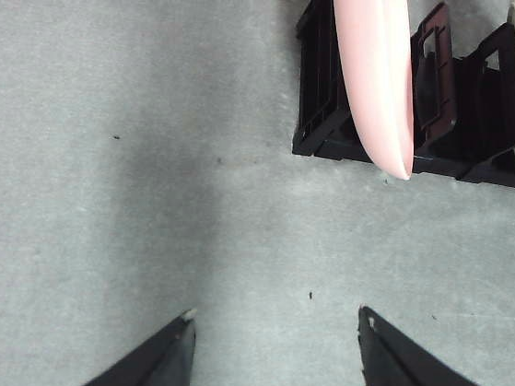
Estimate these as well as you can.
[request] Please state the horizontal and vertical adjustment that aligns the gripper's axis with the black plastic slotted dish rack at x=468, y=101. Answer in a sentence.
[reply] Shift 0.171 m to the right and 0.039 m up.
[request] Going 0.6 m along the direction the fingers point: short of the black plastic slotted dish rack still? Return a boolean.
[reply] False
